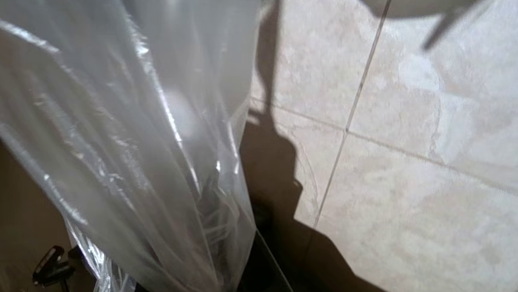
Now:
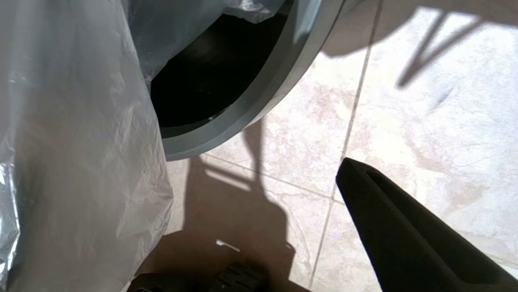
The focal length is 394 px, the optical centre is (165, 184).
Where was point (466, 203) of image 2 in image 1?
[492, 131]
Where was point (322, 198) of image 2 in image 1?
[336, 130]
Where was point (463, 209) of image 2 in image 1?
[489, 137]
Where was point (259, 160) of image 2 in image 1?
[271, 90]
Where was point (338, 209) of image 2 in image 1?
[351, 141]
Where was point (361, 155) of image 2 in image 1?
[382, 81]
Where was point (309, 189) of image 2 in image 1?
[323, 121]
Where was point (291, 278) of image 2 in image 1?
[296, 216]
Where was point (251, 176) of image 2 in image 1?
[261, 108]
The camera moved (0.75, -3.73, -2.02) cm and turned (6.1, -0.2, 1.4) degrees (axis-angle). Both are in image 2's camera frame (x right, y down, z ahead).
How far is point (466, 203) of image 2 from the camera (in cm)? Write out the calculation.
In image 1: (492, 131)
Lens distortion: small
Without the rotation = (492, 131) rotated by (-6.1, 0.2, -1.4) degrees = (490, 165)
Parallax in y = 165 - 203 = -38 px
Pixels from centre = 165 - 184 = -19 px
Depth = (focal length × move down - pixels from centre × move ahead) / parallax = (394 × (-3.73) - (-19) × (-2.02)) / (-38) = (-1469.62 - 38.38) / (-38) = -1508 / (-38) = 39.7 cm
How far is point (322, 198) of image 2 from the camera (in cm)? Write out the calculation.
In image 1: (336, 130)
Lens distortion: small
Without the rotation = (336, 130) rotated by (-6.1, 0.2, -1.4) degrees = (335, 168)
Parallax in y = 168 - 198 = -30 px
Pixels from centre = 168 - 184 = -16 px
Depth = (focal length × move down - pixels from centre × move ahead) / parallax = (394 × (-3.73) - (-16) × (-2.02)) / (-30) = (-1469.62 - 32.32) / (-30) = -1501.94 / (-30) = 50.1 cm
